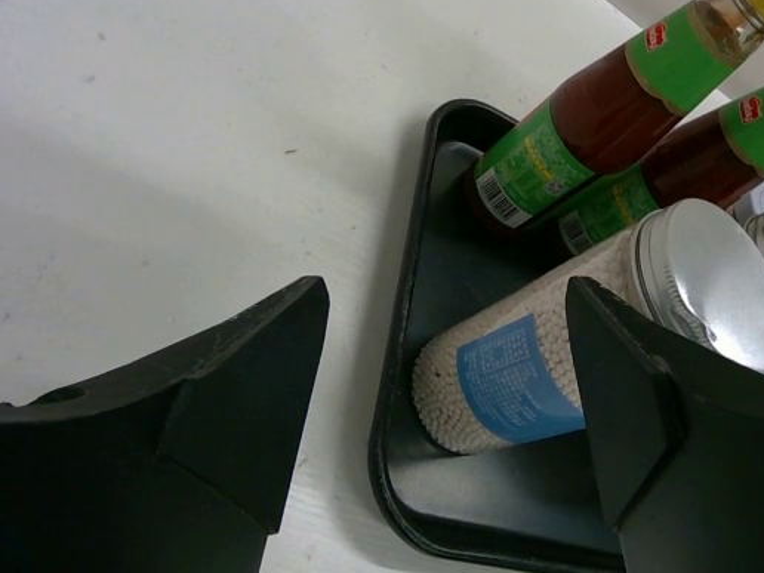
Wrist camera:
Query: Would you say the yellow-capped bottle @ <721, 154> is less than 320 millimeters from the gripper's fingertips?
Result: Yes
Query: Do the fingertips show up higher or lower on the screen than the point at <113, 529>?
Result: Higher
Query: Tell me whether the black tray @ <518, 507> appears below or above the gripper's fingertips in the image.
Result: Below
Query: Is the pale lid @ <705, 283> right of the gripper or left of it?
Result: right
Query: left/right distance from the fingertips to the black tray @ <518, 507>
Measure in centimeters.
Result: 3.1 right
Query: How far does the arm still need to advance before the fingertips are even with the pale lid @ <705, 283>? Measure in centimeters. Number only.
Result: 0.9
